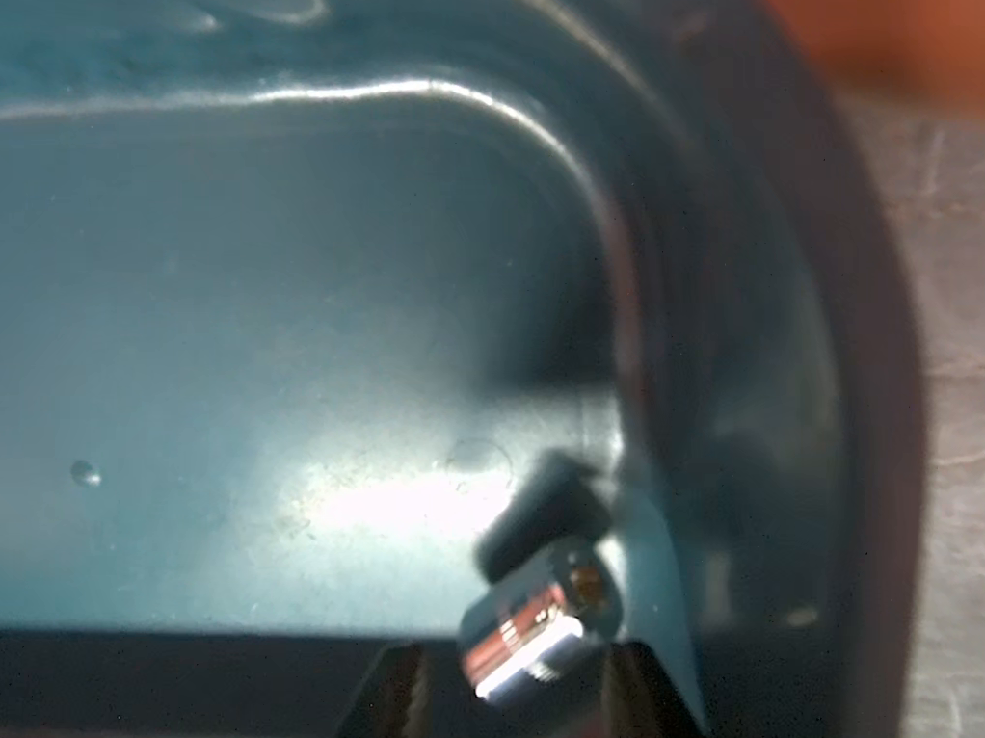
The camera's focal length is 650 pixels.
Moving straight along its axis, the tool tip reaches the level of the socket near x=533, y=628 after 17 millimeters.
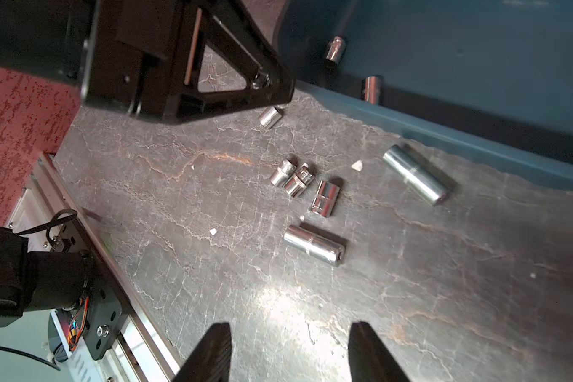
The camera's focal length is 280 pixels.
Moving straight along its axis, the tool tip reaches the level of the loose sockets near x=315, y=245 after 114 millimeters.
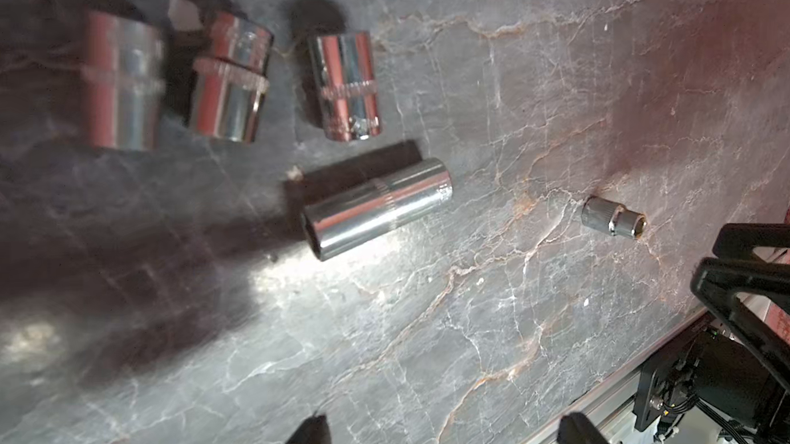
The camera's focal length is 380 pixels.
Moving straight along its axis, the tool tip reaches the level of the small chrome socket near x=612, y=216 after 117 millimeters.
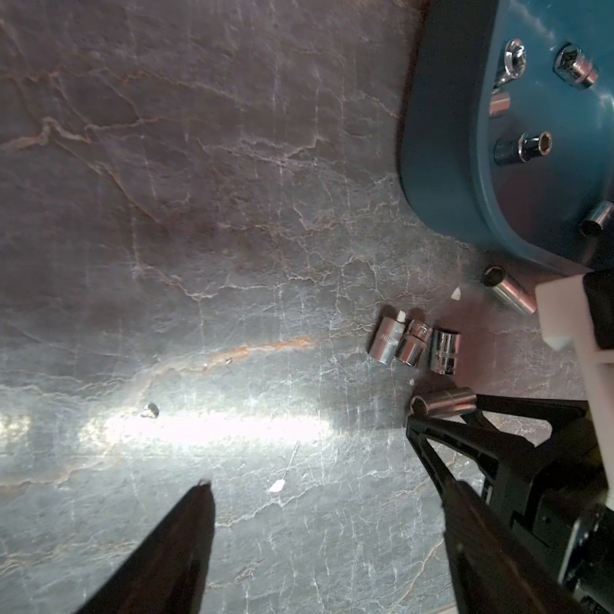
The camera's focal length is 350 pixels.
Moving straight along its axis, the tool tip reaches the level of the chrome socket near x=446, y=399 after 113 millimeters.
